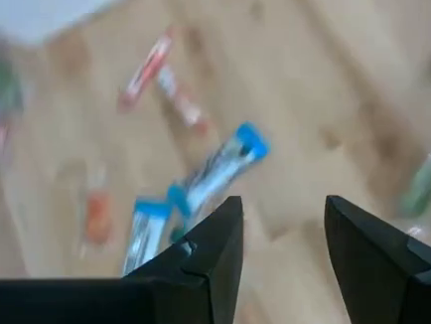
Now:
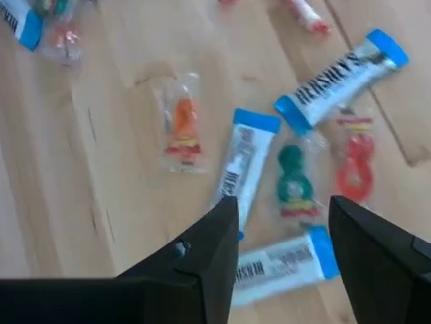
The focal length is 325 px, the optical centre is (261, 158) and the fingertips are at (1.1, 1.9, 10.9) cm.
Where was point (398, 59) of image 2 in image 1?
[259, 151]
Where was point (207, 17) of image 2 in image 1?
[111, 118]
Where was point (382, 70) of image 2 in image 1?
[248, 160]
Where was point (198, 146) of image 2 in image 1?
[107, 230]
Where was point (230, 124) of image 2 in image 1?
[133, 210]
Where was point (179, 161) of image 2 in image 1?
[92, 244]
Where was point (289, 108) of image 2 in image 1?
[178, 195]
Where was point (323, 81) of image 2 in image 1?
[202, 172]
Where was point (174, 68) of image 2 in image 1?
[87, 162]
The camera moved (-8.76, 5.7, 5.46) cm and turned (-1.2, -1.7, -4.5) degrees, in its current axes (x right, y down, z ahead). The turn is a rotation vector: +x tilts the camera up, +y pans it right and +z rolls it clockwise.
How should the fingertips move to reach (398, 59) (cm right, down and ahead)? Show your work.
In image 1: (259, 151)
Lens distortion: small
Corrected for the turn = (259, 151) rotated by (1.2, 1.7, 4.5) degrees = (269, 144)
Shift in x = 269 - 398 = -129 px
Pixels from centre = 269 - 261 = 8 px
Depth = (focal length * move right - pixels from centre * move ahead) / shift = (325 * (-8.76) - 8 * 5.46) / (-129) = (-2847 - 43.68) / (-129) = -2890.68 / (-129) = 22.4 cm
Right of the camera = (x - centre x) * depth / focal length = (398 - 261) * 22.4 / 325 = 9.4 cm
Down from the camera = (y - centre y) * depth / focal length = (59 - 158) * 22.4 / 325 = -6.8 cm
From the fingertips = (right, down, depth) - fingertips = (9.4, -6.8, 22.4) - (1.1, 1.9, 10.9) = (8.3, -8.7, 11.5) cm
Between the fingers? no
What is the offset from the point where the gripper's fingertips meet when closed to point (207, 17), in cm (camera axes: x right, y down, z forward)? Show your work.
In image 1: (111, 118)
Lens distortion: small
Corrected for the turn = (111, 118) rotated by (1.2, 1.7, 4.5) degrees = (126, 100)
Shift in y = 100 - 17 = 83 px
Pixels from centre = 100 - 158 = -58 px
Depth = (focal length * move down - pixels from centre * move ahead) / shift = (325 * 5.7 - (-58) * 5.46) / 83 = (1852.5 - (-316.68)) / 83 = 2169.18 / 83 = 26.1 cm
Right of the camera = (x - centre x) * depth / focal length = (207 - 261) * 26.1 / 325 = -4.3 cm
Down from the camera = (y - centre y) * depth / focal length = (17 - 158) * 26.1 / 325 = -11.3 cm
From the fingertips = (right, down, depth) - fingertips = (-4.3, -11.3, 26.1) - (1.1, 1.9, 10.9) = (-5.4, -13.2, 15.2) cm
Between the fingers? no
